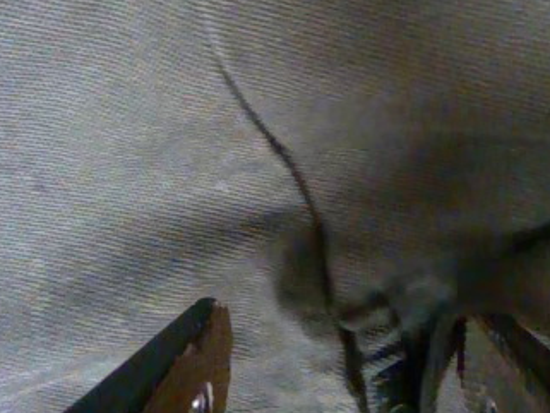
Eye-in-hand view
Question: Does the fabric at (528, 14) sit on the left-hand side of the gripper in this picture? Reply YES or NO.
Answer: NO.

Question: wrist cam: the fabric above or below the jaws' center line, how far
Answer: 0.048 m up.

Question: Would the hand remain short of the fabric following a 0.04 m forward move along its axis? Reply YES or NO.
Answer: NO.

